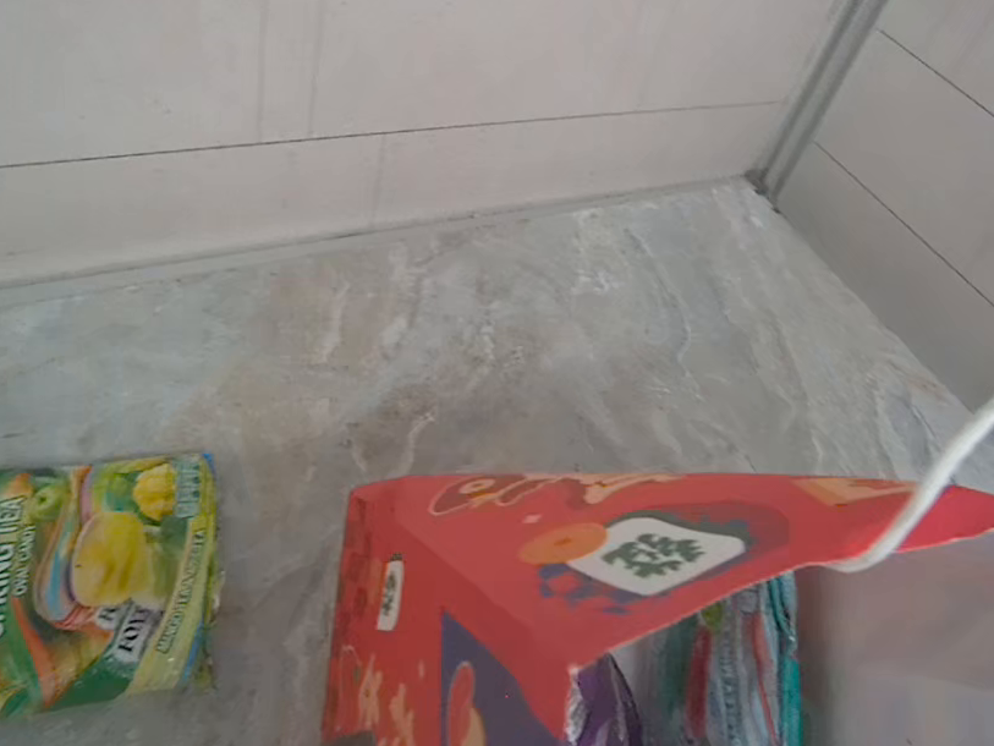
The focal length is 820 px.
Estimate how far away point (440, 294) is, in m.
0.602
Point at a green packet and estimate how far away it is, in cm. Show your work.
Pixel: (44, 602)
Edges: (22, 471), (41, 711)
Apparent size = sqrt((41 - 22)^2 + (711 - 471)^2) = 241 px
Physical size ≈ 10.6 cm
Depth = focal length * physical size / apparent size = 820 * 10.6 / 241 = 36.1 cm
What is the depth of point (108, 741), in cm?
36.5
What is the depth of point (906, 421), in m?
0.649
